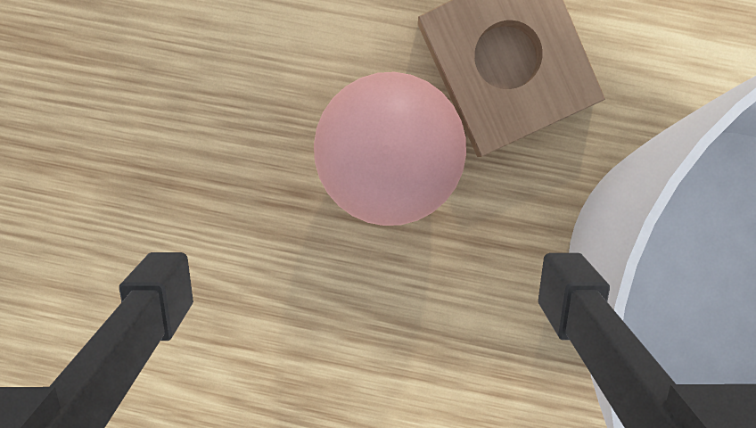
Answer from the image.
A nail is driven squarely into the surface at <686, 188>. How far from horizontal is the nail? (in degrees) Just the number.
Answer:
90
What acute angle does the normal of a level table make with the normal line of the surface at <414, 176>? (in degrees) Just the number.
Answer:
25
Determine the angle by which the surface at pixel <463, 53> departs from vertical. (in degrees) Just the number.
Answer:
90
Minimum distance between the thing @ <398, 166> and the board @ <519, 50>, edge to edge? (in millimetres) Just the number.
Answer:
8
